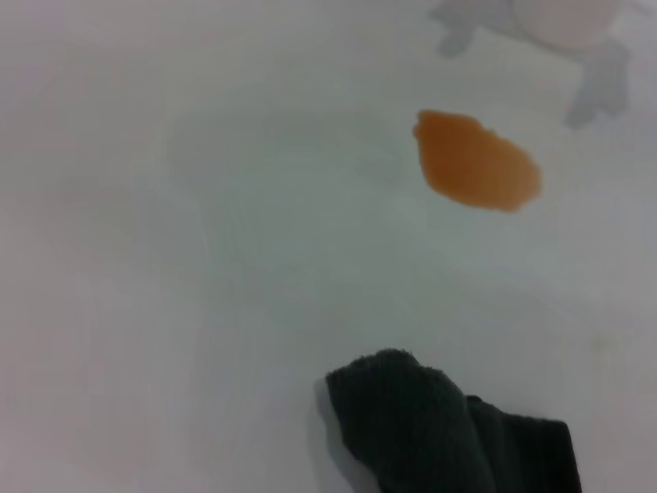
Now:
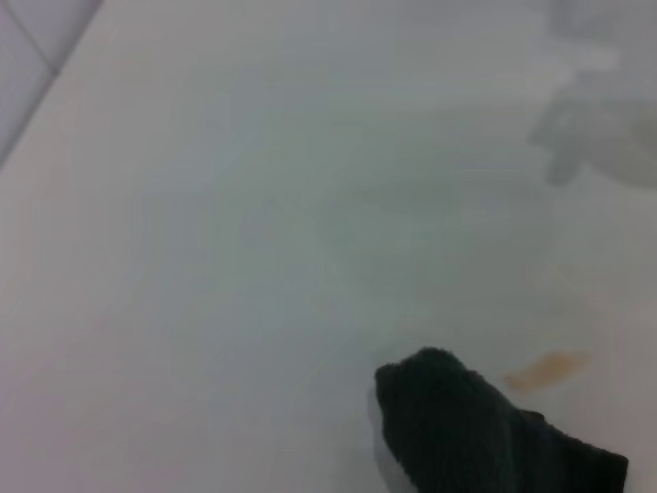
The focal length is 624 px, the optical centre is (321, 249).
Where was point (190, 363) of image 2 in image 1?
[81, 54]
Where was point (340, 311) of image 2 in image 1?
[229, 52]
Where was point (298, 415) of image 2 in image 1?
[173, 114]
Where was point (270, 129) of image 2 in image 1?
out of view
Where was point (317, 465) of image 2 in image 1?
[182, 151]
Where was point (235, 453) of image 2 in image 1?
[110, 128]
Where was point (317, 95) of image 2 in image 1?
out of view
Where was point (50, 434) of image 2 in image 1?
out of view
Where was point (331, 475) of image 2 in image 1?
[191, 160]
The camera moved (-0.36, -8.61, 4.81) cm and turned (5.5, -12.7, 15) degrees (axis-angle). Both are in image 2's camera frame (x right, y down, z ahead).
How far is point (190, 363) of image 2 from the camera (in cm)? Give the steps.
Same point in image 1: (81, 54)
Lens distortion: small
Without the rotation = (81, 54) rotated by (-5.5, 12.7, -15) degrees = (201, 173)
Disparity in y = 173 − 363 = -190 px
Pixels from centre = 173 − 249 = -76 px
Depth = (focal length × move down − pixels from centre × move ahead) ÷ disparity = (624 × (-8.61) − (-76) × 4.81) ÷ (-190) = (-5372.64 − (-365.56)) ÷ (-190) = -5007.08 ÷ (-190) = 26.4 cm
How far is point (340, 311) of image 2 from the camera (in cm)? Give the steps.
Same point in image 1: (229, 52)
Lens distortion: small
Without the rotation = (229, 52) rotated by (-5.5, 12.7, -15) degrees = (329, 130)
Disparity in y = 130 − 311 = -181 px
Pixels from centre = 130 − 249 = -119 px
Depth = (focal length × move down − pixels from centre × move ahead) ÷ disparity = (624 × (-8.61) − (-119) × 4.81) ÷ (-181) = (-5372.64 − (-572.39)) ÷ (-181) = -4800.25 ÷ (-181) = 26.5 cm
